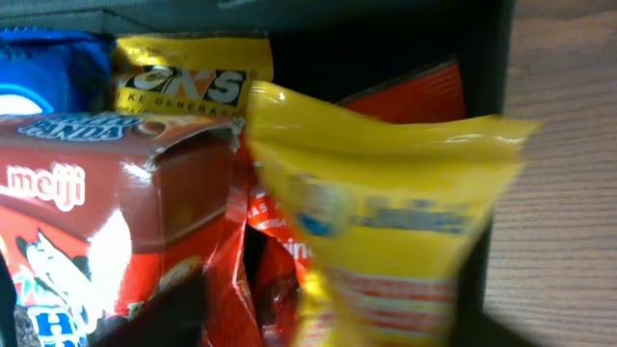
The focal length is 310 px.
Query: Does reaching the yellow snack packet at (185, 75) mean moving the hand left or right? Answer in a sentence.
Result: Relative to the end effector, the yellow snack packet at (185, 75) falls on the left.
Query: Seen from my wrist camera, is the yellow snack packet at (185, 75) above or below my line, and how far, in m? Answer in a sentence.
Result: In the eye-in-hand camera, the up/down gap between the gripper's aim and the yellow snack packet at (185, 75) is 0.053 m up.
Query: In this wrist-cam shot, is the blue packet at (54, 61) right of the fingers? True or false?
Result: False
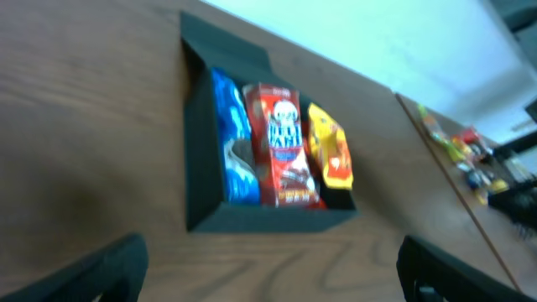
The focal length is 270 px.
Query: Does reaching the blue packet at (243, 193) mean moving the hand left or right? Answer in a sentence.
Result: Relative to the end effector, the blue packet at (243, 193) falls on the left.
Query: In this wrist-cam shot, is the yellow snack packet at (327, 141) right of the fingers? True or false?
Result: True
